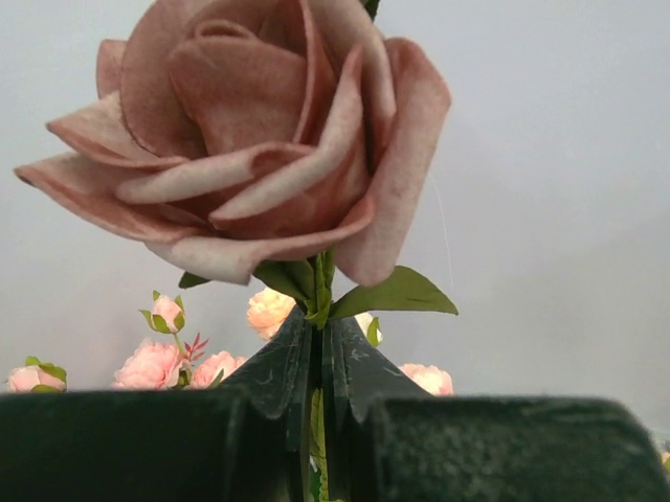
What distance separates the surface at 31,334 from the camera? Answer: In camera coordinates, the surface at 31,334 has a depth of 33.0 centimetres.
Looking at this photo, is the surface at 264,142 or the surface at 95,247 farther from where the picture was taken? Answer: Looking at the surface at 264,142 and the surface at 95,247, the one further back is the surface at 95,247.
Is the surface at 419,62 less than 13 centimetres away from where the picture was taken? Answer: Yes.
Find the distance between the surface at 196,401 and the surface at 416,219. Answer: The surface at 196,401 and the surface at 416,219 are 71.0 centimetres apart.
